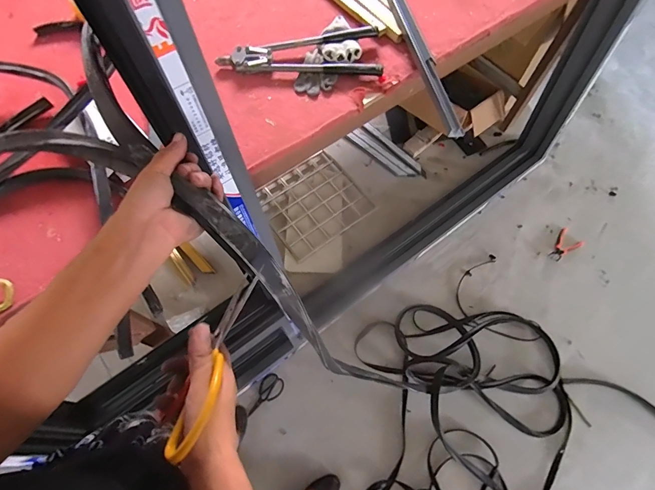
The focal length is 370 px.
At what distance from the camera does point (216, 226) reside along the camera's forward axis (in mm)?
399

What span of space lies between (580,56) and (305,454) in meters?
1.673

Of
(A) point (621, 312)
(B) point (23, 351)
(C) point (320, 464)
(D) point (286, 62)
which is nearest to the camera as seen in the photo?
(B) point (23, 351)

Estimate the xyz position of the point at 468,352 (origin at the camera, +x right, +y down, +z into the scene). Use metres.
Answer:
(0.511, 0.391, 1.352)

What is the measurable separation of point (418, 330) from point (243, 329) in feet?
2.275

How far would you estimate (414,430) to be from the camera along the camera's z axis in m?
1.281

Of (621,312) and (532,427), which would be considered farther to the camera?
(621,312)

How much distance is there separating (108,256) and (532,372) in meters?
1.492

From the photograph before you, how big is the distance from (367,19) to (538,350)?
1.288 metres

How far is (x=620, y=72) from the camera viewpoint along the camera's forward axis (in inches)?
77.24

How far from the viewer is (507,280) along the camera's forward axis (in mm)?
1536

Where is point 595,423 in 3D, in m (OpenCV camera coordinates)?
(0.939, 0.628, 1.308)

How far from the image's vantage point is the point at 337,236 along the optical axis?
160.3 centimetres

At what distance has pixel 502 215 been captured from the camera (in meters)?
1.657

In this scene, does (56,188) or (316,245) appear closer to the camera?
(56,188)

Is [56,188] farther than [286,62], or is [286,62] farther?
[286,62]

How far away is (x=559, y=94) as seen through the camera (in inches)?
57.03

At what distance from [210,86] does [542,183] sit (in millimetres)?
1713

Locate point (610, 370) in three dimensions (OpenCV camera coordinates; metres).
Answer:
(1.026, 0.457, 1.353)

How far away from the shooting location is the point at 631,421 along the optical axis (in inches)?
51.46

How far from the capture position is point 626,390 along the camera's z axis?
4.368 ft

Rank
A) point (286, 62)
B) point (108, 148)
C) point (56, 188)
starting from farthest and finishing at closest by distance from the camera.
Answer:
point (286, 62)
point (56, 188)
point (108, 148)

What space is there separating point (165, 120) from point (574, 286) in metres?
1.612
